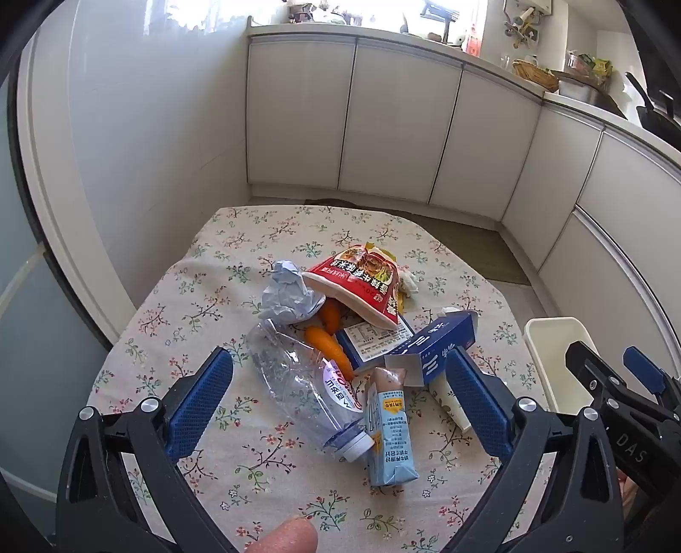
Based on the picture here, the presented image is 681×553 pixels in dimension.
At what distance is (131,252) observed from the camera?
41.2 centimetres

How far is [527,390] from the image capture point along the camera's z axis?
280mm

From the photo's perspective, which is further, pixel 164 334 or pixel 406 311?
pixel 406 311

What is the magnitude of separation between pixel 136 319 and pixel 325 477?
1.076 ft

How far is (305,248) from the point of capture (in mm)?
443

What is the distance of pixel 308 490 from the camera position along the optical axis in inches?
7.47

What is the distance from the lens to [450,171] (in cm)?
96.1

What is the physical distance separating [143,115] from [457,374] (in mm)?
628

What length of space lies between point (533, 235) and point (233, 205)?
1216mm

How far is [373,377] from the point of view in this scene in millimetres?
246

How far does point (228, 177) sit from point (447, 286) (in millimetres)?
822

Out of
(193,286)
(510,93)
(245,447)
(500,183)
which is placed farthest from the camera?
(500,183)

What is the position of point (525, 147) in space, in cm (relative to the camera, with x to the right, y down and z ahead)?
(80.6, -56.4, 82.2)

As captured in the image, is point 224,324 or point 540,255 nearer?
point 224,324

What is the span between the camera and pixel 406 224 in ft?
1.833

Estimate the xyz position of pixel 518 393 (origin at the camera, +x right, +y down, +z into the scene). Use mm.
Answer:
(249, 162, 279)

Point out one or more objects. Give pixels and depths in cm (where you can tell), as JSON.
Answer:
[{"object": "wall", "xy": [148, 148], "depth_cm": 39.6}, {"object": "blue box", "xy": [434, 344], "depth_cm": 25.1}, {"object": "light blue drink carton", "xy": [390, 429], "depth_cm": 19.9}, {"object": "red snack bag", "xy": [362, 285], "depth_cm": 31.9}, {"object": "crushed clear plastic bottle", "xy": [299, 383]}, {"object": "floral tablecloth", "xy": [238, 475], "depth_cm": 18.9}]

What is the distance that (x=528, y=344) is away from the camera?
344 millimetres
